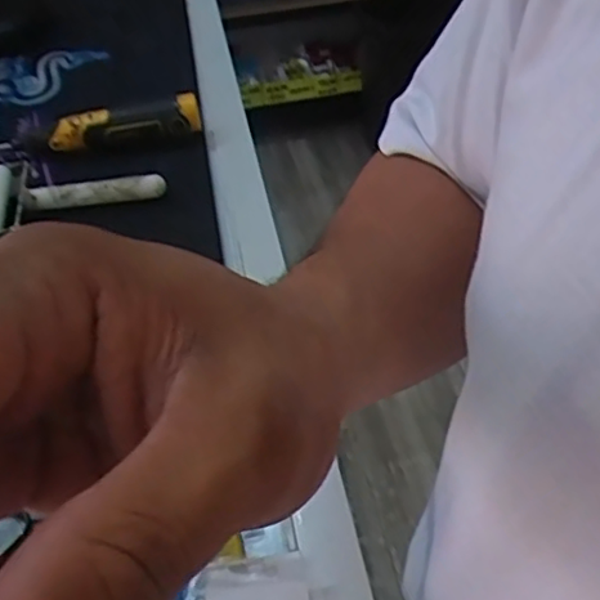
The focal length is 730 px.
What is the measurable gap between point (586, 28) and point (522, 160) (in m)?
0.039

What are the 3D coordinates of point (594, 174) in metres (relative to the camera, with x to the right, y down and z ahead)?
(0.075, -0.032, 0.185)

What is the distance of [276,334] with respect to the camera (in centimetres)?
15.4

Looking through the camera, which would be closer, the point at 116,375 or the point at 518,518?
the point at 116,375

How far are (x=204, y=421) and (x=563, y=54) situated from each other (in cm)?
15.2

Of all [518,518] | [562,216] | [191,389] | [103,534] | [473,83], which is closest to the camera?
[103,534]

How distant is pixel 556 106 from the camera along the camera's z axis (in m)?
0.205

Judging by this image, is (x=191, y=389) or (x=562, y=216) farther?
(x=562, y=216)

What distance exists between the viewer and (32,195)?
0.480 meters

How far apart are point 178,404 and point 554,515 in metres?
0.121

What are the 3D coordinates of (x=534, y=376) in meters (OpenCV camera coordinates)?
(0.062, 0.020, 0.194)

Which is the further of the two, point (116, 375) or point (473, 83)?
point (473, 83)

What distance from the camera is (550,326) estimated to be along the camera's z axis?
189 millimetres

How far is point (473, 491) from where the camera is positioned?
0.792 feet

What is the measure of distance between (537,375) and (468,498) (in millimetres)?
73

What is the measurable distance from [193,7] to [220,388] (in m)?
0.731

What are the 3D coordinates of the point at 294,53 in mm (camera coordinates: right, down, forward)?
(-21, -877, 2593)

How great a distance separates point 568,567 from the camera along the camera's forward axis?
19.8 cm

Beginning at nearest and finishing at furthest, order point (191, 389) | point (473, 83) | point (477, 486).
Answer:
point (191, 389) < point (477, 486) < point (473, 83)

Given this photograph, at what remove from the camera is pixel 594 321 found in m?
0.176

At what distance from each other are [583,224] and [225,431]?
0.112m

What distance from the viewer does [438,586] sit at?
0.277 m

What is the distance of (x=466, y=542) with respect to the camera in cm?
25.2
